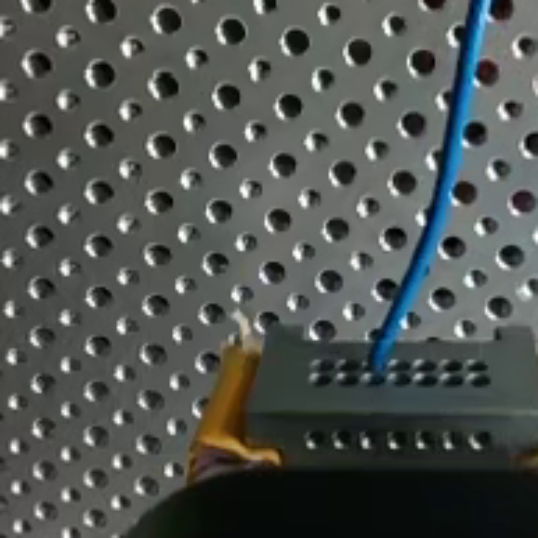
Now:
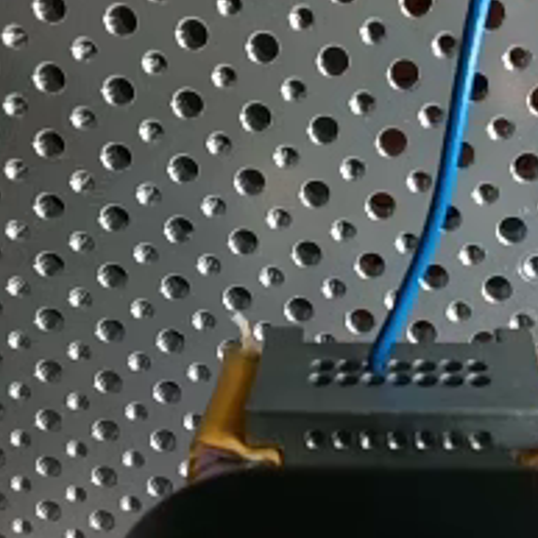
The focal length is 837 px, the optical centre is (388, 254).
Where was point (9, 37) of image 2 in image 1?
[63, 38]
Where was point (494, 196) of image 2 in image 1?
[506, 173]
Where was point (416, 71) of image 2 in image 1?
[433, 60]
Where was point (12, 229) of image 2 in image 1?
[65, 215]
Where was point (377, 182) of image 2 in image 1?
[398, 163]
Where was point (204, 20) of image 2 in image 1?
[242, 19]
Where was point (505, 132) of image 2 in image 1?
[515, 113]
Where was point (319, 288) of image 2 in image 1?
[347, 261]
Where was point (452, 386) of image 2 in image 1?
on the gripper
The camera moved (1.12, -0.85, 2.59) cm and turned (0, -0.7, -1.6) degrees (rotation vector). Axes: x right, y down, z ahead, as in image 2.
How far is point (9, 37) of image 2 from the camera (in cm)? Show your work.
Same point in image 1: (63, 38)
Lens distortion: small
With the camera's turn undone = (63, 38) rotated by (0, 0.7, 1.6) degrees = (81, 30)
Parallax in x = 81 - 9 = 72 px
Pixels from centre = 81 - 388 = -307 px
Depth = (focal length * move right - pixels from centre * move ahead) / parallax = (837 * 1.12 - (-307) * 2.59) / 72 = (937.44 - (-795.13)) / 72 = 1732.57 / 72 = 24.1 cm
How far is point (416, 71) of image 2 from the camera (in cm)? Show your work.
Same point in image 1: (433, 60)
Lens distortion: small
With the camera's turn undone = (433, 60) rotated by (0, 0.7, 1.6) degrees = (449, 61)
Parallax in x = 449 - 416 = 33 px
Pixels from centre = 449 - 388 = 61 px
Depth = (focal length * move right - pixels from centre * move ahead) / parallax = (837 * 1.12 - 61 * 2.59) / 33 = (937.44 - 157.99) / 33 = 779.45 / 33 = 23.6 cm
